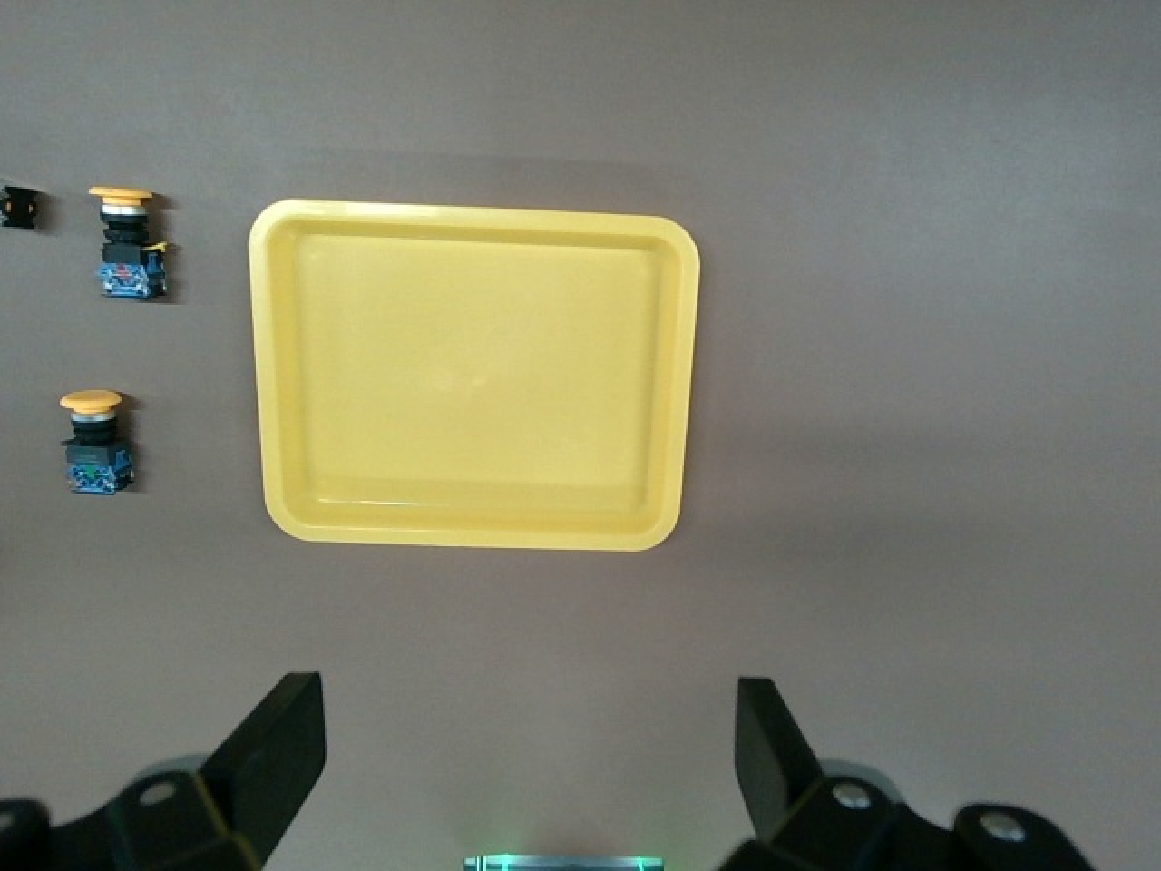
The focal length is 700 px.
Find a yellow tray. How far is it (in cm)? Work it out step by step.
Pixel: (474, 371)
Edges: (256, 368), (689, 386)
Span in the image = √((689 - 256)² + (386 - 368)²) = 433 px
Real span ≈ 33.4 cm
Distance = focal length × real span / span in the image = 700 × 33.4 / 433 = 54.0 cm
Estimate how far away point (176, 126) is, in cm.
51.9
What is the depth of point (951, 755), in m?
0.67
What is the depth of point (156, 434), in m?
0.57
